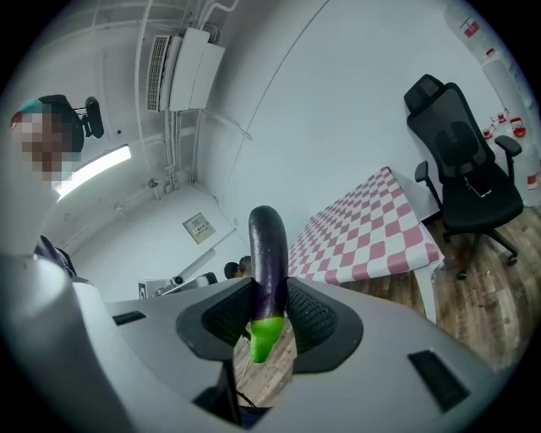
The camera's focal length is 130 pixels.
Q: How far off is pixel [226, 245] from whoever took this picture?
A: approx. 251.2 centimetres
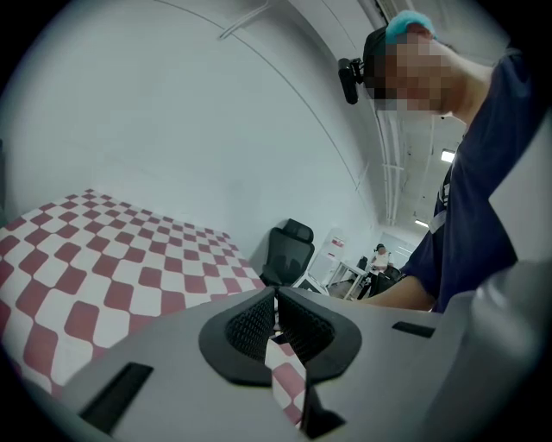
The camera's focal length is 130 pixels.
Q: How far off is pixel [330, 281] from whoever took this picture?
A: approx. 258.8 centimetres
